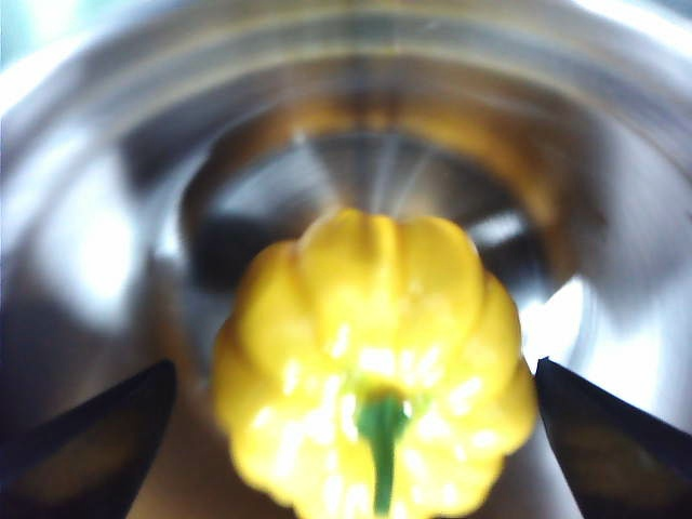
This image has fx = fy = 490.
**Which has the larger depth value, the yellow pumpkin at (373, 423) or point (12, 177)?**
point (12, 177)

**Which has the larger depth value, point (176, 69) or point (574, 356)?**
point (574, 356)

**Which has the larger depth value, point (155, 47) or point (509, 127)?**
point (509, 127)

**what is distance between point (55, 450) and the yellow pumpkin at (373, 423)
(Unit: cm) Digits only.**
5.6

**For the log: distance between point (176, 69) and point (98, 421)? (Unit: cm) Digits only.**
8.3

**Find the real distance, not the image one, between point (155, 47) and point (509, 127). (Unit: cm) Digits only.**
9.7

